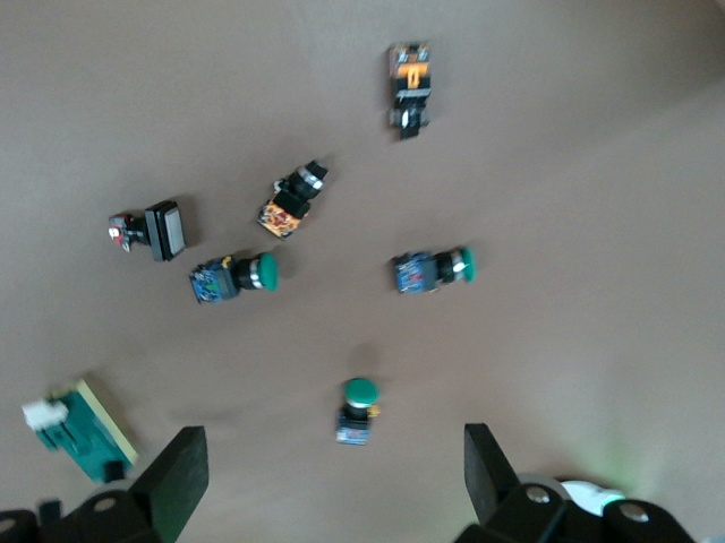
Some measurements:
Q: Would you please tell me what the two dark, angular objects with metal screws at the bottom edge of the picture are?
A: Robot gripper fingers
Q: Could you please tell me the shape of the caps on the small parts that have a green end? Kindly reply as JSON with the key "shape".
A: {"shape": "round"}
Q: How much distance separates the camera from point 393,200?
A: roughly 0.434 meters
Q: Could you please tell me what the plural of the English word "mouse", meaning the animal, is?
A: The plural of "mouse" is "mice".
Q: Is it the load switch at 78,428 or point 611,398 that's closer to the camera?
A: the load switch at 78,428
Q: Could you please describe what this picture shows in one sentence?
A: Several small electrical-looking parts, some with coloured ends, are scattered on a plain greyish surface, with black gripper fingers visible at the bottom edge.
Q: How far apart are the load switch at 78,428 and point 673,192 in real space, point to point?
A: roughly 0.676 meters
